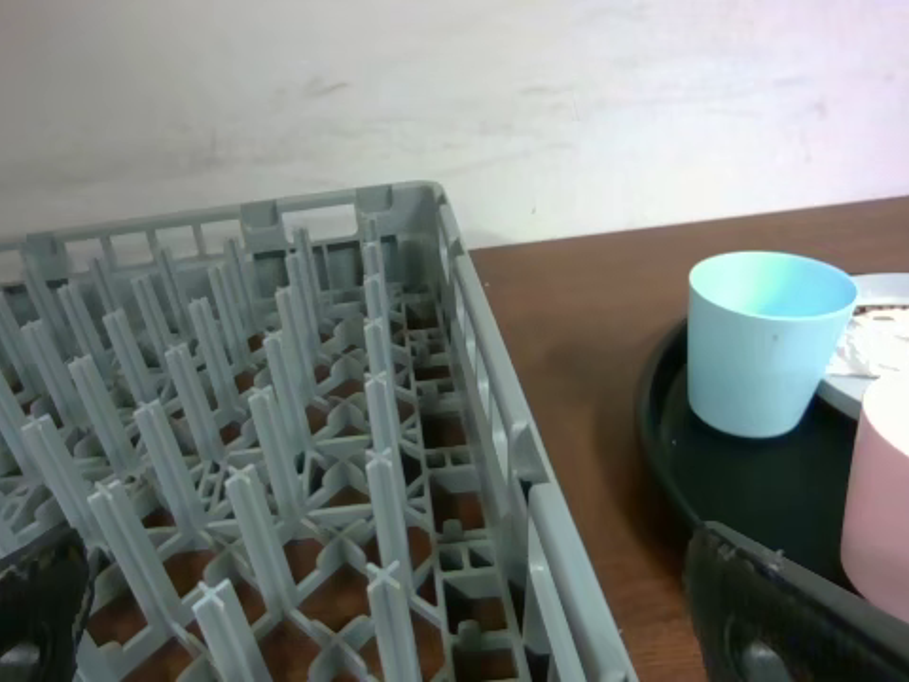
From the end effector fingertips to the round tray @ (x=766, y=485) it is 29.1 centimeters.
The left/right gap between the gripper fingers and the light-blue cup @ (x=771, y=300) measures 21.4 centimeters to the right.
Measured along the approach axis, the fingertips are short of the light-blue cup @ (x=771, y=300) by 24.8 centimeters.
